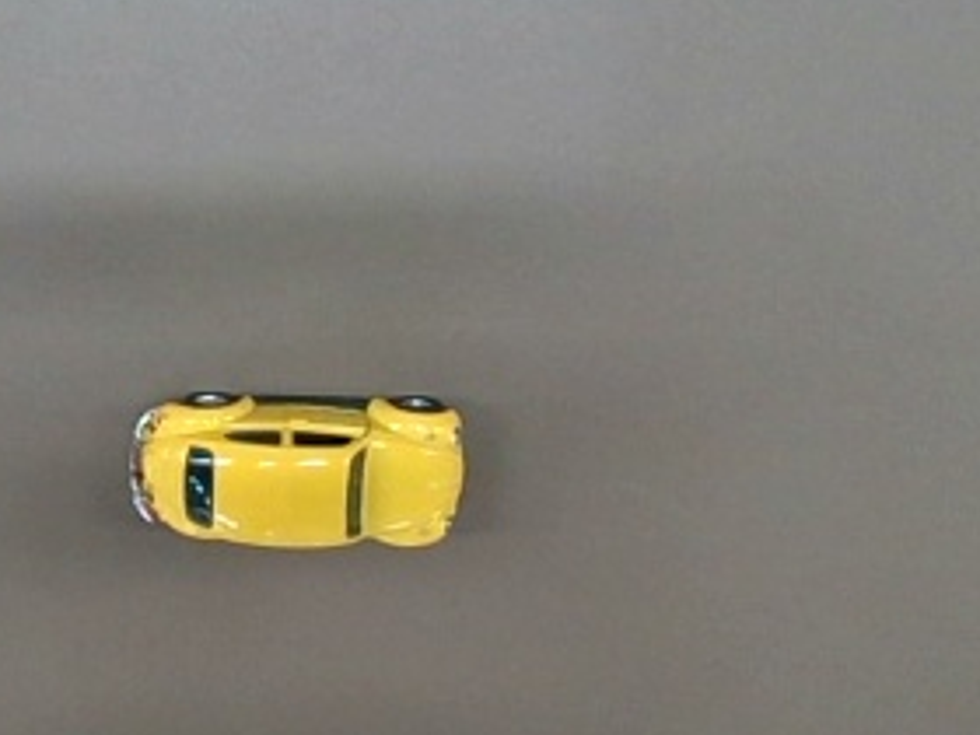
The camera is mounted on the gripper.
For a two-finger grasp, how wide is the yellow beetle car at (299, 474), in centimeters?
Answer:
I'd estimate 4.9cm.
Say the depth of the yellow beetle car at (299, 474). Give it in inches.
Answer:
I'd say 16.6in.
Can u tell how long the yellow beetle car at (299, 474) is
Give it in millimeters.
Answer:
Somewhere around 108mm.
